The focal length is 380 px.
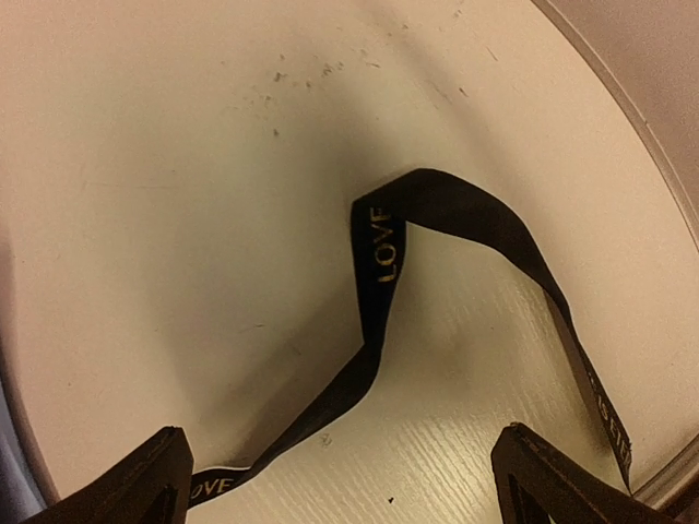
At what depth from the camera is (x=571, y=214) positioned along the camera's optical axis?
157 millimetres

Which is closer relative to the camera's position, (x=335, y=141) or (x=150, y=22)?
(x=335, y=141)

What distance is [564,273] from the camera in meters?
0.156

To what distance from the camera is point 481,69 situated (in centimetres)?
16.8

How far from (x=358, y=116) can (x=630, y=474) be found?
0.242 metres

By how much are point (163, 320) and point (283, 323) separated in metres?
0.065

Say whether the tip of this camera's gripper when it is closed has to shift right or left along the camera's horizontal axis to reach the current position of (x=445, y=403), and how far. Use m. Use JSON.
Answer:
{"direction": "right", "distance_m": 0.045}

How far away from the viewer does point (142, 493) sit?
6.4 cm

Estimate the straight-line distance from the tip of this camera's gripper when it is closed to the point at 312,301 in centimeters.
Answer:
8.3

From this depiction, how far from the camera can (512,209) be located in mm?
161

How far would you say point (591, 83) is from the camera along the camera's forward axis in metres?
0.160

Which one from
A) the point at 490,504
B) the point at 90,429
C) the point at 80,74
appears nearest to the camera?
the point at 490,504

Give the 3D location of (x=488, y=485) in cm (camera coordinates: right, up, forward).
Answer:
(7.2, -10.8, 15.2)

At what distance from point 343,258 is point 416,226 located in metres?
0.036

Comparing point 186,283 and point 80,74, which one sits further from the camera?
point 80,74

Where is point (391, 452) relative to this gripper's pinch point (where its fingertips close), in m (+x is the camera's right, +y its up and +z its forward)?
(0.021, -0.037, 0.065)

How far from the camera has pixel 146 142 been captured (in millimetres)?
186

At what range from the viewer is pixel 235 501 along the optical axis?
0.542 ft

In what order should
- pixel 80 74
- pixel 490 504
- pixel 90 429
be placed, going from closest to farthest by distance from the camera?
pixel 490 504 → pixel 90 429 → pixel 80 74

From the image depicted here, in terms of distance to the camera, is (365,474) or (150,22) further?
(150,22)

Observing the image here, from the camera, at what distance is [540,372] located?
0.153 m

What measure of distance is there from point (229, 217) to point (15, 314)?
18.3 cm

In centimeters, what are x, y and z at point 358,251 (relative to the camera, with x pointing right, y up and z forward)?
(0.8, 0.5, 16.8)

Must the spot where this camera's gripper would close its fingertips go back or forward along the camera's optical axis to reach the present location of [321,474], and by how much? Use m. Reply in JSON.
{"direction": "forward", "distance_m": 0.068}

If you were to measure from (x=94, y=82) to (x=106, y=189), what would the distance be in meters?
0.086

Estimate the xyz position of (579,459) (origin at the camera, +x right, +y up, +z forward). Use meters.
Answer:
(0.120, -0.099, 0.146)
